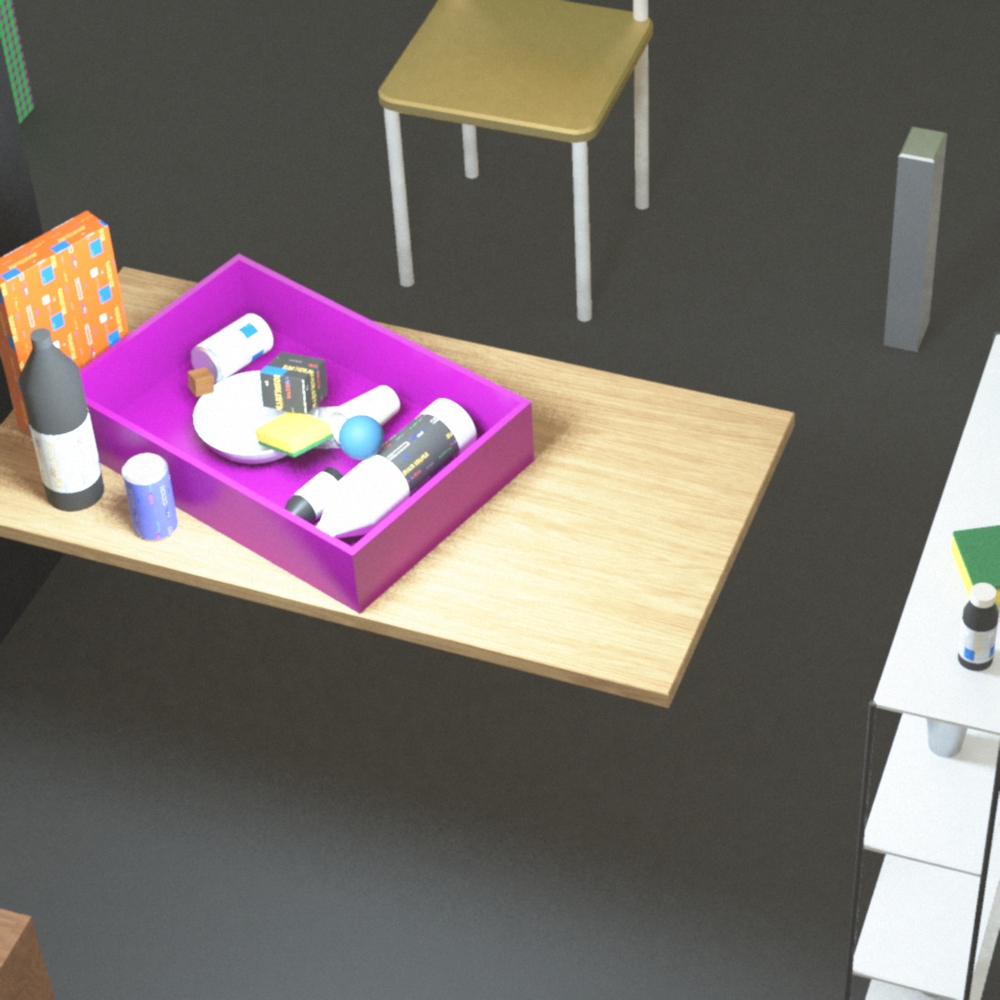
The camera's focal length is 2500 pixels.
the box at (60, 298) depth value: 3.76 meters
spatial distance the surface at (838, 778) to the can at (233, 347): 1.21 meters
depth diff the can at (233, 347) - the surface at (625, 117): -1.60 meters
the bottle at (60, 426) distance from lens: 3.64 meters
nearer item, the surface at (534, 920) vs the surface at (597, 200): the surface at (534, 920)
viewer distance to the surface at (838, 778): 4.10 meters
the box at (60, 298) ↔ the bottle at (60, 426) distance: 0.23 meters
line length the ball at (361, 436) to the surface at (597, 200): 1.73 meters
